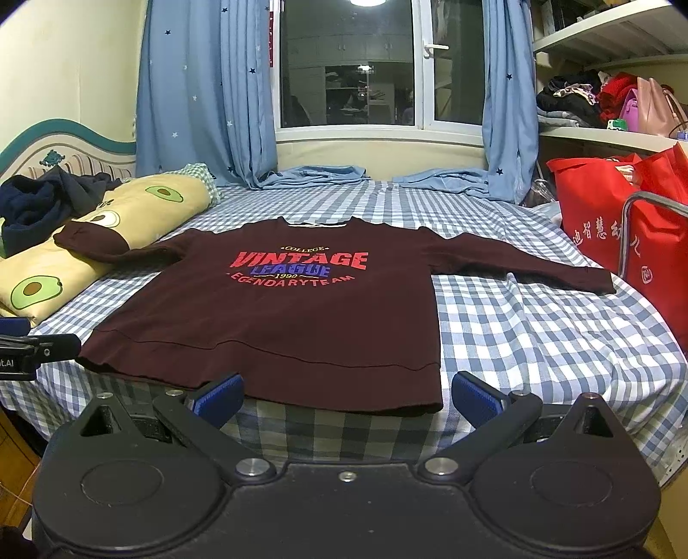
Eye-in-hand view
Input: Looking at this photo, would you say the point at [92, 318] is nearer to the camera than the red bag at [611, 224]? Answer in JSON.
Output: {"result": true}
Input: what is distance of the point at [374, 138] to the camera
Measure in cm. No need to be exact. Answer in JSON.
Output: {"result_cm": 152}
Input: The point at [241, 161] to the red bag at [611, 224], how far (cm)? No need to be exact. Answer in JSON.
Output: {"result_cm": 154}
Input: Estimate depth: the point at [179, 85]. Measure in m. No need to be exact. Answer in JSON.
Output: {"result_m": 1.35}
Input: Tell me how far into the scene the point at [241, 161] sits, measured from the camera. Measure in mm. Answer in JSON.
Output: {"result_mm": 1452}
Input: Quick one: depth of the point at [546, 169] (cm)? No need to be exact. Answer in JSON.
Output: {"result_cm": 120}
